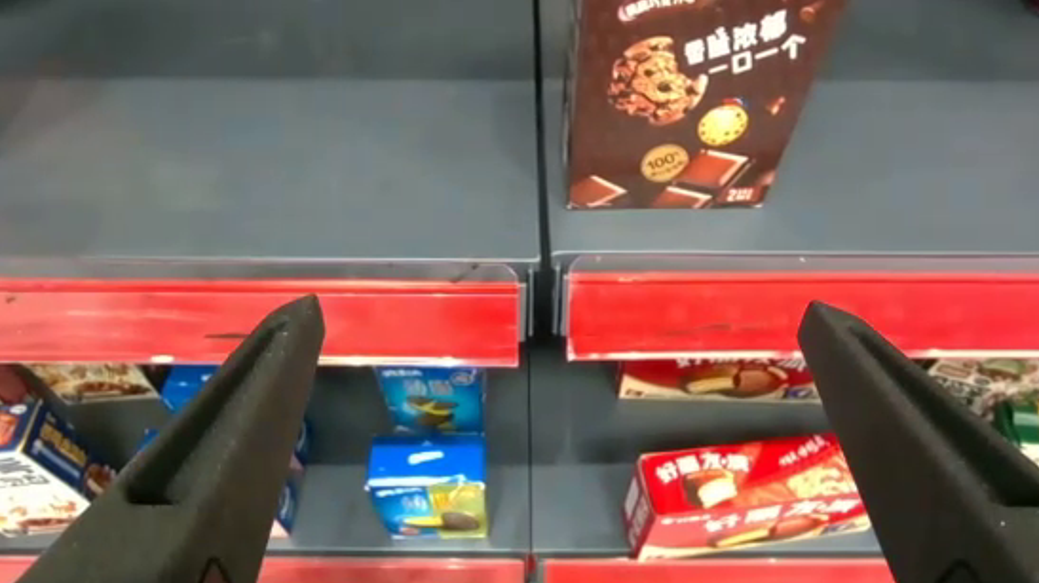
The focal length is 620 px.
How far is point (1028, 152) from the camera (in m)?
0.30
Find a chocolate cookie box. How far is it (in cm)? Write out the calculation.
Position in the image: (690, 69)
Edges: (566, 102), (802, 102)
Size in the image = 802 − 566 = 236 px
True size ≈ 9.2 cm
Distance = focal length × true size ÷ size in the image = 620 × 9.2 ÷ 236 = 24.2 cm
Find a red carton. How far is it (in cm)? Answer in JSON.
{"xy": [720, 498], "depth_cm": 50.8}
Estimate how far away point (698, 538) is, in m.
0.54
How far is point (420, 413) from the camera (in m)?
0.60
